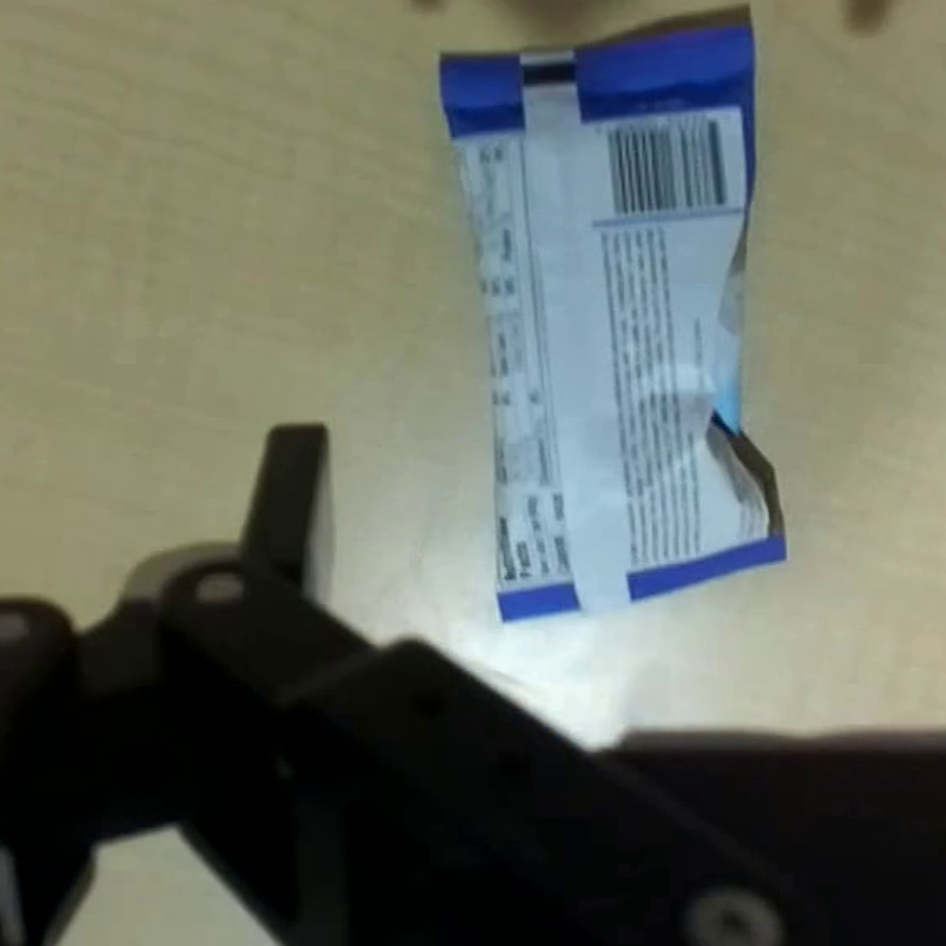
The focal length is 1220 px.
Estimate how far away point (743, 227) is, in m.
0.283
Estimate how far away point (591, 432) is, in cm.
28.7
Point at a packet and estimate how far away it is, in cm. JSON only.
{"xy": [604, 130], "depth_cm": 28.0}
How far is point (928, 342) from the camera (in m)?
0.291
